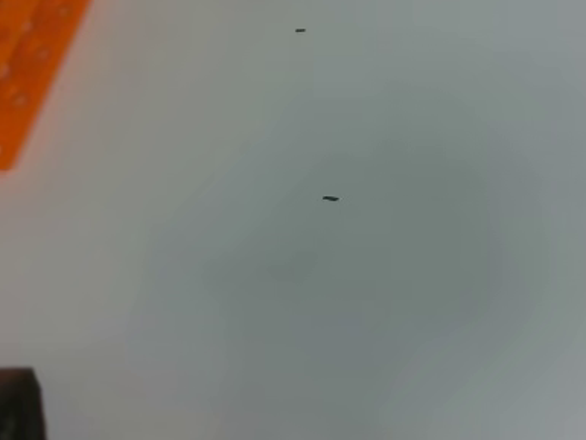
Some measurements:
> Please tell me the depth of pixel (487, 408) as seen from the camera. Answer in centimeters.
Approximately 39.0 centimeters.
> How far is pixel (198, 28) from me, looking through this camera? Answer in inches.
Approximately 21.5 inches.
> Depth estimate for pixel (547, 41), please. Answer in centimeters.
Approximately 53.0 centimeters.
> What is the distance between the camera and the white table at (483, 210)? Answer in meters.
Approximately 0.455 meters.
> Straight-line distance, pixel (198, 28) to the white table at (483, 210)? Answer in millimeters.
Approximately 208 millimeters.
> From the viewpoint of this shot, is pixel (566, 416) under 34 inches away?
Yes.
